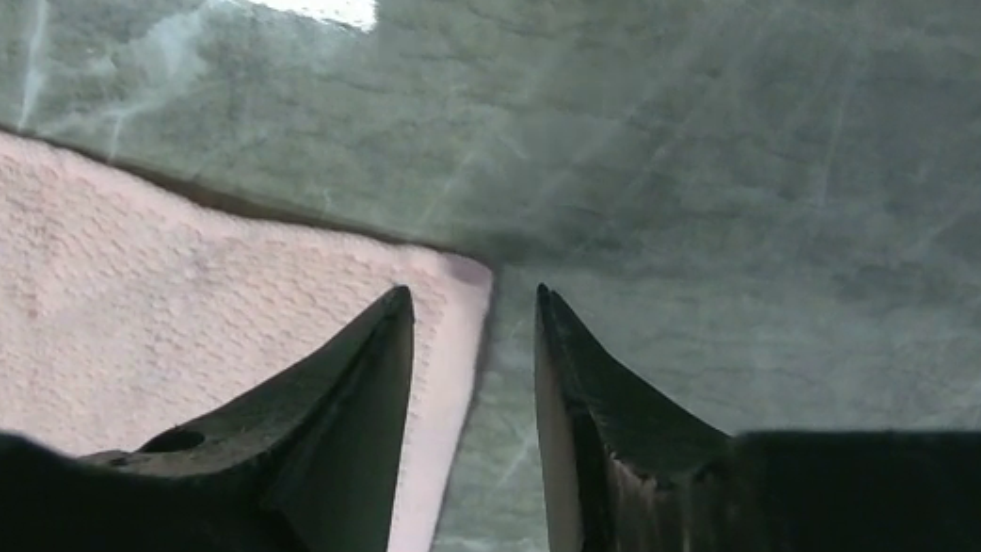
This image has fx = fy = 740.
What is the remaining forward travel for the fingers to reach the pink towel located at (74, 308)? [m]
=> 0.023m.
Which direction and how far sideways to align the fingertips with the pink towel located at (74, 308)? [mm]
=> Left by 106mm.
